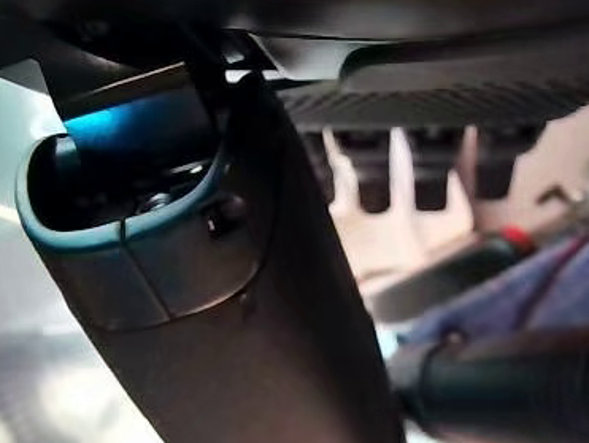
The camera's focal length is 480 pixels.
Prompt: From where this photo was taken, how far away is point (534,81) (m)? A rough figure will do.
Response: 0.06 m

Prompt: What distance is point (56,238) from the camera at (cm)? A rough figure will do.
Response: 5 cm

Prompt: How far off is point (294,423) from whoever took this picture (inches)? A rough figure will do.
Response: 3 in

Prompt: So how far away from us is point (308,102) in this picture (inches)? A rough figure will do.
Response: 3 in

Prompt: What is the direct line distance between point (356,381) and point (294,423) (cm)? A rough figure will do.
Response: 1 cm

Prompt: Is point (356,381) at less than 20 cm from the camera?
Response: Yes

